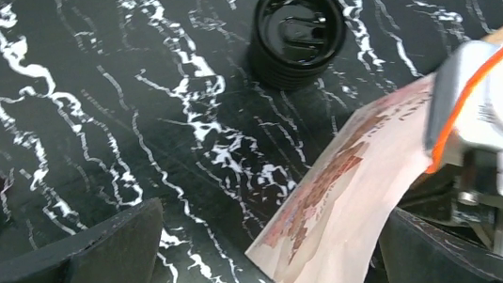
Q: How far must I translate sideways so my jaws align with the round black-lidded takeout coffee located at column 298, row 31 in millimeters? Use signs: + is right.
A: 22
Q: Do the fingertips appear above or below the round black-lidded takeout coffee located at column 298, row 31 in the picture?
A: below
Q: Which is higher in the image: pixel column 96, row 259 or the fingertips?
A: the fingertips
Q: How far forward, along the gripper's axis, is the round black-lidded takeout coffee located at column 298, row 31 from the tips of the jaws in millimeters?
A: 251
